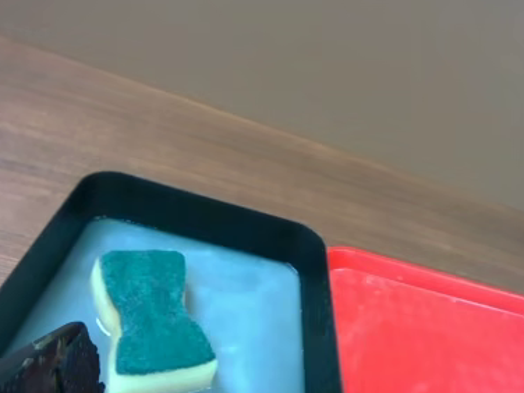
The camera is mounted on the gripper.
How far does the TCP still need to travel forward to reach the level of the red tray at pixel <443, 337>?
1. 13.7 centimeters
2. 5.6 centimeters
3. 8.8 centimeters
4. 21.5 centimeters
4

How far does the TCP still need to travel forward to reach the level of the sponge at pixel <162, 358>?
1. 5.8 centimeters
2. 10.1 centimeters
2

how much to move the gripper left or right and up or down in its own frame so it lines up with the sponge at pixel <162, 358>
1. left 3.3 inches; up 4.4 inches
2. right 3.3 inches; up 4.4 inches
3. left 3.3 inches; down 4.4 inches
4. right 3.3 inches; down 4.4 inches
3

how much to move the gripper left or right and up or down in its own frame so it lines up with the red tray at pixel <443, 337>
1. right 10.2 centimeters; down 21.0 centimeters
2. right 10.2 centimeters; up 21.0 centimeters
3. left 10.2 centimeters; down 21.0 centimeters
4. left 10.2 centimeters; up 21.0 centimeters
1

